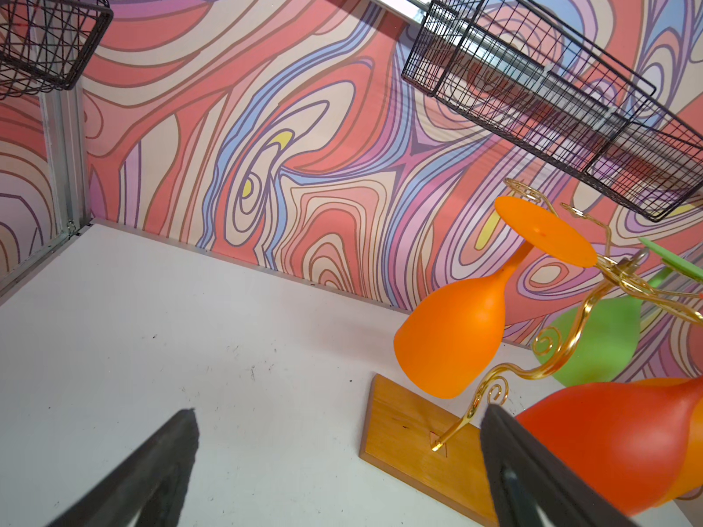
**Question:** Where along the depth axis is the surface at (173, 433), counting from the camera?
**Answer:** Estimated at 8.1 cm.

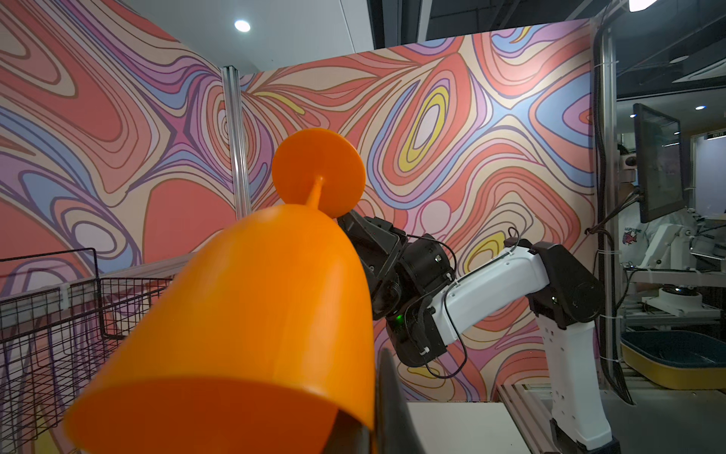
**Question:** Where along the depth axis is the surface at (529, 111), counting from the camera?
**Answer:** Estimated at 68.4 cm.

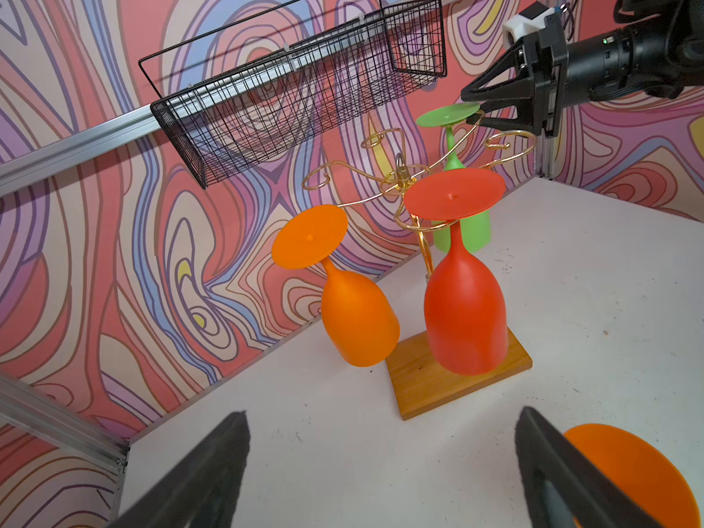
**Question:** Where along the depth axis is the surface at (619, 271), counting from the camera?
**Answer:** Estimated at 50.6 cm.

